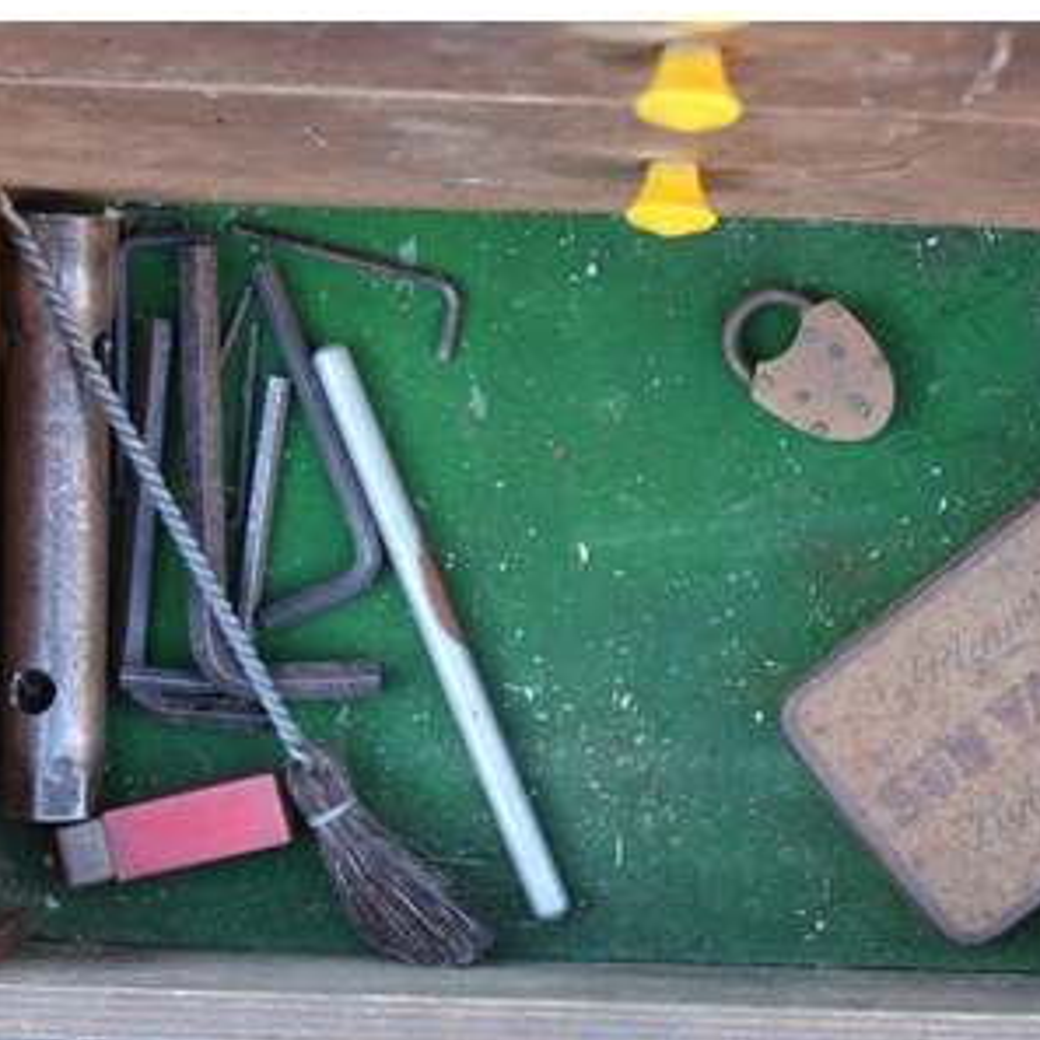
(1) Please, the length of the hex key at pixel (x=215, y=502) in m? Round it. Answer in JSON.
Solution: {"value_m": 0.12}
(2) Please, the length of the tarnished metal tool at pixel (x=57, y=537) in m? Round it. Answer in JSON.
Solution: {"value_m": 0.15}
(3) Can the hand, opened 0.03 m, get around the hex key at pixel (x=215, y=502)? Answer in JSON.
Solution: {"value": false}
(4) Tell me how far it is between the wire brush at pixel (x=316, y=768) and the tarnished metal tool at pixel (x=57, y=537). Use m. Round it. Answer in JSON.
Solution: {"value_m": 0.09}
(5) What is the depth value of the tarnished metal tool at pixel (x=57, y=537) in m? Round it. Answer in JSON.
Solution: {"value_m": 0.69}
